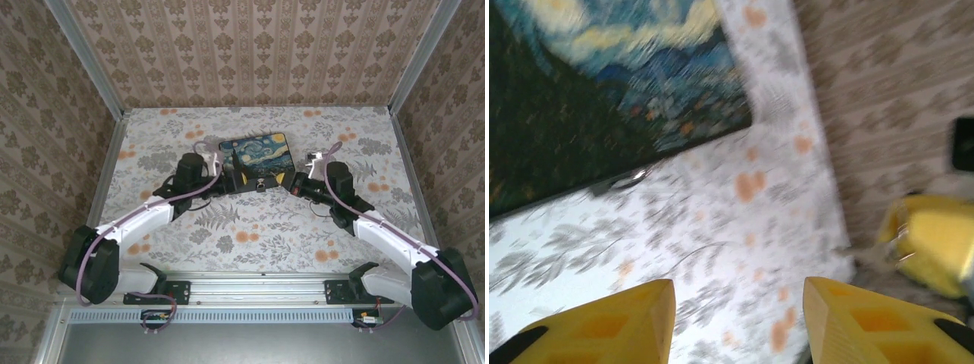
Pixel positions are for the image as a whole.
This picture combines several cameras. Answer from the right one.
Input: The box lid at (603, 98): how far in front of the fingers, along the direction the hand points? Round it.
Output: Approx. 0.09 m.
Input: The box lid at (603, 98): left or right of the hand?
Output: Left.
